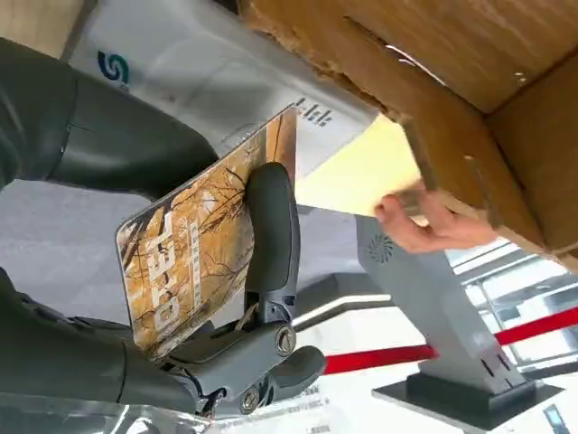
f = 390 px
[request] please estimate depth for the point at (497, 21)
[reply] 11.2 centimetres.
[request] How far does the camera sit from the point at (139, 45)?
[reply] 10.8 centimetres.
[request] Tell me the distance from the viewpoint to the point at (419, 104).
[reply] 11.3 centimetres.
